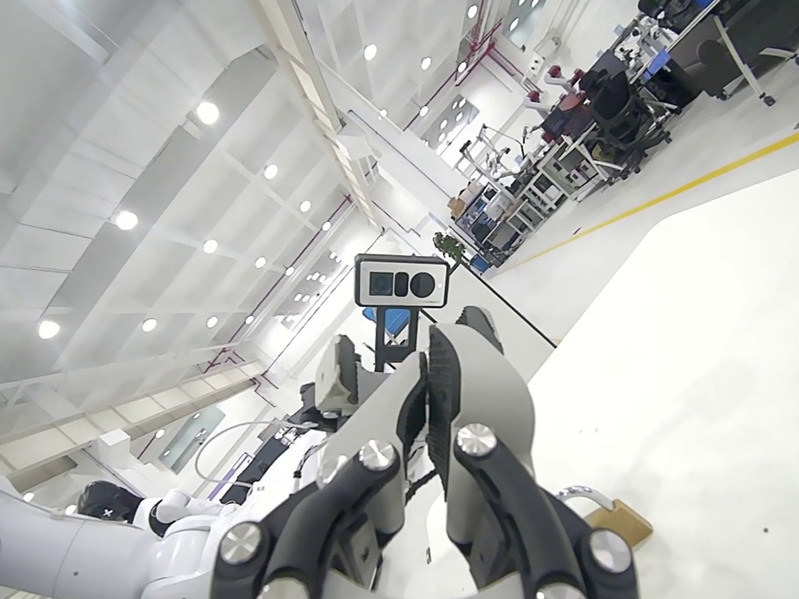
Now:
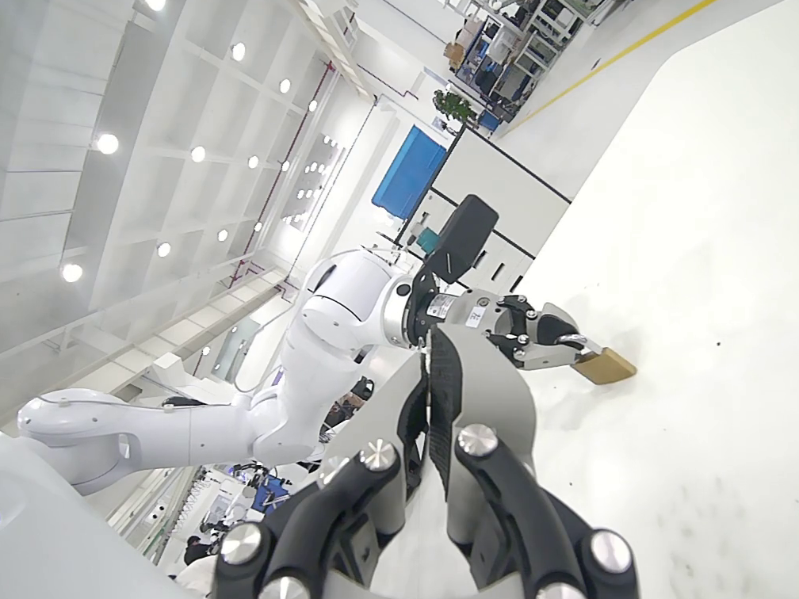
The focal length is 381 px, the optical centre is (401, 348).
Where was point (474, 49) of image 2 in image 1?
[473, 205]
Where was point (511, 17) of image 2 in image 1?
[507, 186]
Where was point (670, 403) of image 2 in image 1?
[703, 598]
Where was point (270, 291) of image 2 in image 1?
[244, 383]
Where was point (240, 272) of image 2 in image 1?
[219, 360]
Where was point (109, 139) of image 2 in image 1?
[129, 217]
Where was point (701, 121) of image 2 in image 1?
[700, 277]
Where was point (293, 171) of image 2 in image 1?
[296, 276]
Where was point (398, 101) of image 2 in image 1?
[402, 235]
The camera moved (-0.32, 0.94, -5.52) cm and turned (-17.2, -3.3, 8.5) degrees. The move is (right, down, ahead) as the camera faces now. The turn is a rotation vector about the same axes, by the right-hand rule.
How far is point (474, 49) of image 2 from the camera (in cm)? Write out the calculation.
In image 1: (473, 205)
Lens distortion: too large to triangulate
Depth by eye: about 468.5 cm
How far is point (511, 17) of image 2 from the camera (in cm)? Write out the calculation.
In image 1: (507, 186)
Lens distortion: too large to triangulate
Depth by eye: about 454.8 cm
